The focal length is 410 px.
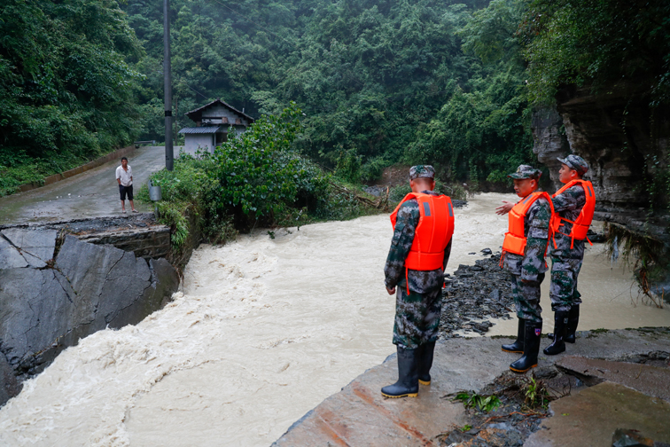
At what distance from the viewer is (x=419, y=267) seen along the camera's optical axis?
321 centimetres

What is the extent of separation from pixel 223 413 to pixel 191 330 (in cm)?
237

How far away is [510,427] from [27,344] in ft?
17.6

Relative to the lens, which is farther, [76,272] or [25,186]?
[25,186]

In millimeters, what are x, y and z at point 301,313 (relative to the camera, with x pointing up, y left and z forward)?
(-1480, 548, 6797)

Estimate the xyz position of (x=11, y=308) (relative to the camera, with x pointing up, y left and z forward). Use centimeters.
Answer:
(-106, 407, 521)

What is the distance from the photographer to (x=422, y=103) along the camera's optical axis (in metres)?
34.6

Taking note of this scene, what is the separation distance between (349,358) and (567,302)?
250 centimetres

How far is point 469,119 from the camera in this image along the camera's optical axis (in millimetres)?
27809

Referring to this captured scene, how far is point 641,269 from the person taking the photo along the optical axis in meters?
6.97

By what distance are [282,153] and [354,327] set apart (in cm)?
885

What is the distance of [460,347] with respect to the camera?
4.34 meters

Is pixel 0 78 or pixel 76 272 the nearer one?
pixel 76 272

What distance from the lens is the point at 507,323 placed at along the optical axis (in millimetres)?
5844

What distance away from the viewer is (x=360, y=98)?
33573mm

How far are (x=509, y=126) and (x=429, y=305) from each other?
85.2 feet

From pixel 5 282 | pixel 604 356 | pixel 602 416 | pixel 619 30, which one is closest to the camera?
pixel 602 416

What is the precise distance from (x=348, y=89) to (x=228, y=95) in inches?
448

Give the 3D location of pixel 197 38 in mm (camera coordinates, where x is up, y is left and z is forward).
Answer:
(17217, 12843, 38673)

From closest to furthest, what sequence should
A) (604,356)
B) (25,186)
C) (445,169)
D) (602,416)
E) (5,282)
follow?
(602,416), (604,356), (5,282), (25,186), (445,169)

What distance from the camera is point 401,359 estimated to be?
3.28 metres

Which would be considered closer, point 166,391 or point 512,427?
point 512,427

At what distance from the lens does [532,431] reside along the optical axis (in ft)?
8.81
